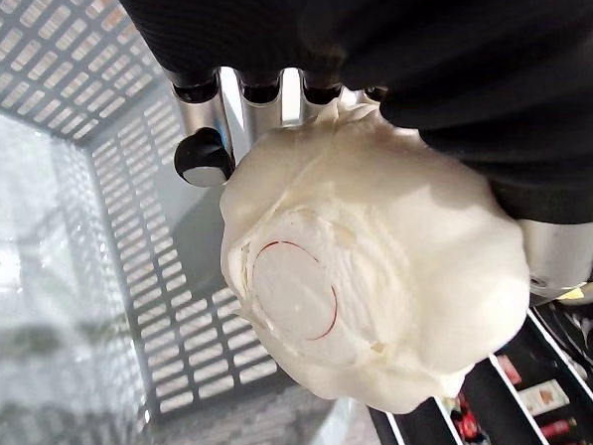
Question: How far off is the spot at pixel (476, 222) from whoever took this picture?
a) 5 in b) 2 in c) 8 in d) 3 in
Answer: d

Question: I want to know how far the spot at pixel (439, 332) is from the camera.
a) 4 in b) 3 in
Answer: b

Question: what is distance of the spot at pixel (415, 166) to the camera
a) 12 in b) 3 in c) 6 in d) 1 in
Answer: b

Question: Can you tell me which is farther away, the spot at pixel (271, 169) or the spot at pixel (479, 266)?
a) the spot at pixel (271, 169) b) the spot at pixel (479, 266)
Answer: a

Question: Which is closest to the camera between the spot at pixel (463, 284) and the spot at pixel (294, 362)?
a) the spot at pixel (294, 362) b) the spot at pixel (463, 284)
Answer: b

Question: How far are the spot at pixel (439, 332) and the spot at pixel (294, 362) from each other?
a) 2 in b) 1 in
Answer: a

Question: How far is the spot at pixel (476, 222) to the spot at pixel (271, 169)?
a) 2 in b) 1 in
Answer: a

